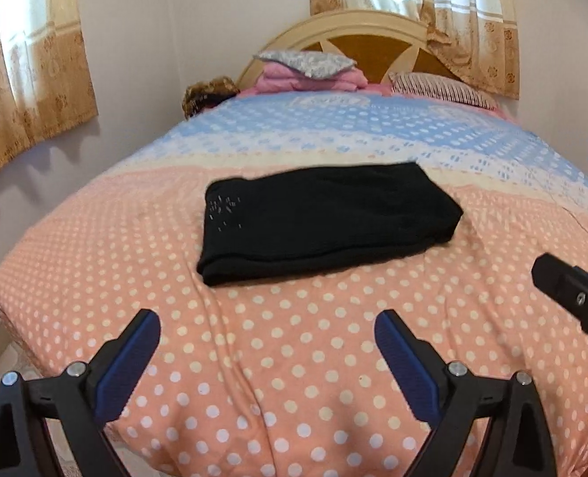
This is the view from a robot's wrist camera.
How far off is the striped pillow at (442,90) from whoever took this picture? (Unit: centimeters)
118.1 centimeters
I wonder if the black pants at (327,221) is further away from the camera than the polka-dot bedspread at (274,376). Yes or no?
Yes
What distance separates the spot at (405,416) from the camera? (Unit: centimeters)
13.1 centimeters
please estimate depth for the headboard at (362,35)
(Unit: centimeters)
130.1 centimeters
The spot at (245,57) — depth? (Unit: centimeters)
153.1 centimeters
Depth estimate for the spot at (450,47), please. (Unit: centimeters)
118.0 centimeters
